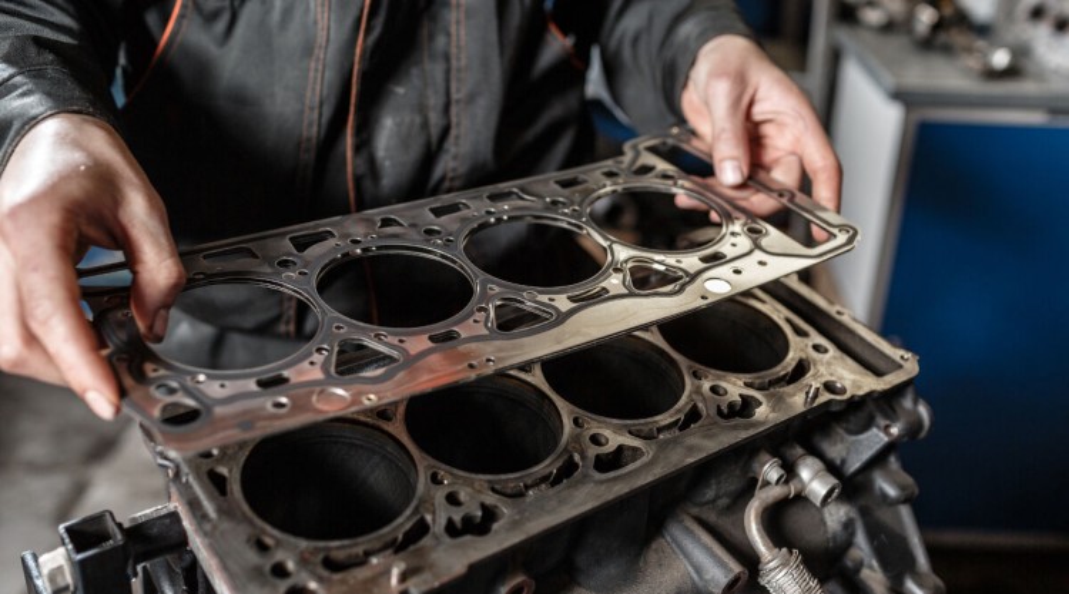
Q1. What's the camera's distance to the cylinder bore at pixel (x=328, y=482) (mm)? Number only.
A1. 713

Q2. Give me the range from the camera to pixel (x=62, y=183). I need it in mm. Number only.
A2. 647

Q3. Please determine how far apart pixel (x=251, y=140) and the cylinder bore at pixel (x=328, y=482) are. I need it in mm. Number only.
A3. 235

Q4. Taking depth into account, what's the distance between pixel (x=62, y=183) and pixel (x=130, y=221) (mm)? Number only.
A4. 36

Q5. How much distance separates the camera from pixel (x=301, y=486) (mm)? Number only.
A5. 711

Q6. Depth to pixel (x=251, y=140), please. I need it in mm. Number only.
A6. 849

